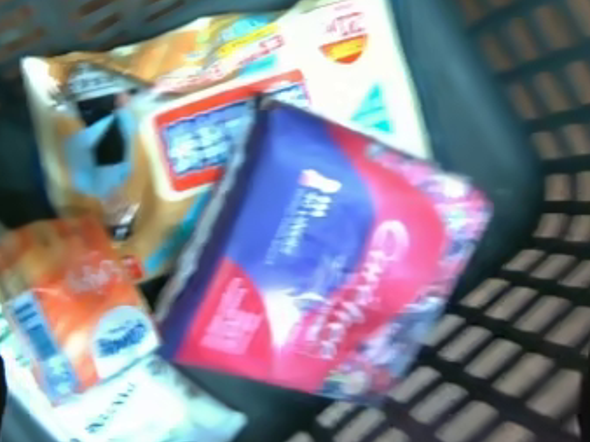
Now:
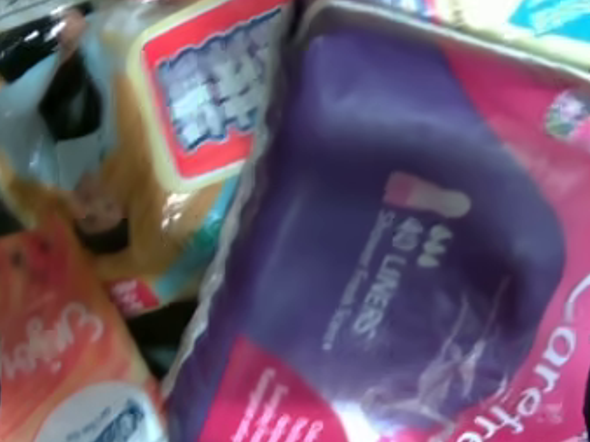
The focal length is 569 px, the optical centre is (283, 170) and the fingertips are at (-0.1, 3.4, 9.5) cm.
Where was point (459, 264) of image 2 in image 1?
[330, 217]
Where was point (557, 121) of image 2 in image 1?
[369, 153]
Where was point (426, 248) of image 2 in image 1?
[317, 207]
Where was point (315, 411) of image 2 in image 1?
[258, 306]
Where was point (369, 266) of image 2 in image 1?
[290, 216]
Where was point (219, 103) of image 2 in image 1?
[200, 150]
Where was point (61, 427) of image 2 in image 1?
[108, 324]
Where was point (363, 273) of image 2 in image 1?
[287, 220]
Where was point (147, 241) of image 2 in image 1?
[145, 233]
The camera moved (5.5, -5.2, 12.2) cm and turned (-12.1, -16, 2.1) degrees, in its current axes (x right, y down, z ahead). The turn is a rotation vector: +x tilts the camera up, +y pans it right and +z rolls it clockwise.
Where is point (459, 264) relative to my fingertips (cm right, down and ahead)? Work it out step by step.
In image 1: (330, 217)
Lens distortion: small
With the camera's turn undone = (330, 217) rotated by (12.1, 16, -2.1) degrees = (499, 90)
Parallax in y = 90 − 264 = -174 px
Pixels from centre = 90 − 170 = -80 px
Depth = (focal length × move down − pixels from centre × move ahead) ÷ parallax = (569 × (-5.2) − (-80) × 12.2) ÷ (-174) = (-2958.8 − (-976)) ÷ (-174) = -1982.8 ÷ (-174) = 11.4 cm
Right of the camera = (x − centre x) × depth ÷ focal length = (459 − 283) × 11.4 ÷ 569 = 3.5 cm
Down from the camera = (y − centre y) × depth ÷ focal length = (264 − 170) × 11.4 ÷ 569 = 1.9 cm
Offset = (right, down, depth) − fingertips = (3.5, 1.9, 11.4) − (-0.1, 3.4, 9.5) = (3.6, -1.5, 1.9) cm
Between the fingers? no
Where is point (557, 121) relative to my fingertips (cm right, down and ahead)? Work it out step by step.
In image 1: (369, 153)
Lens distortion: small
With the camera's turn undone = (369, 153) rotated by (12.1, 16, -2.1) degrees = (547, 15)
Parallax in y = 15 − 121 = -106 px
Pixels from centre = 15 − 170 = -155 px
Depth = (focal length × move down − pixels from centre × move ahead) ÷ parallax = (569 × (-5.2) − (-155) × 12.2) ÷ (-106) = (-2958.8 − (-1891)) ÷ (-106) = -1067.8 ÷ (-106) = 10.1 cm
Right of the camera = (x − centre x) × depth ÷ focal length = (557 − 283) × 10.1 ÷ 569 = 4.9 cm
Down from the camera = (y − centre y) × depth ÷ focal length = (121 − 170) × 10.1 ÷ 569 = -0.9 cm
Offset = (right, down, depth) − fingertips = (4.9, -0.9, 10.1) − (-0.1, 3.4, 9.5) = (5.0, -4.3, 0.6) cm
Between the fingers? no
